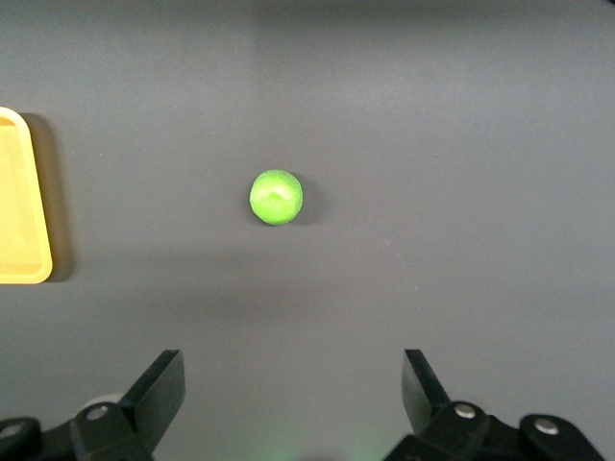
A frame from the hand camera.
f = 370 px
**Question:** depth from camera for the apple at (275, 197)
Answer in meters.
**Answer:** Somewhere near 0.489 m.

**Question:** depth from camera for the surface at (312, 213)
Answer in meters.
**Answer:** Somewhere near 0.566 m.

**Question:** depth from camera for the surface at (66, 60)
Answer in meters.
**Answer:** Somewhere near 0.530 m.

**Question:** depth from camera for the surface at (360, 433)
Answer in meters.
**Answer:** Somewhere near 0.645 m.

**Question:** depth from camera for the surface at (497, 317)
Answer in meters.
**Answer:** Somewhere near 0.592 m.

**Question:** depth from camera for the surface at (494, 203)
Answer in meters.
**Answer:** Somewhere near 0.553 m.

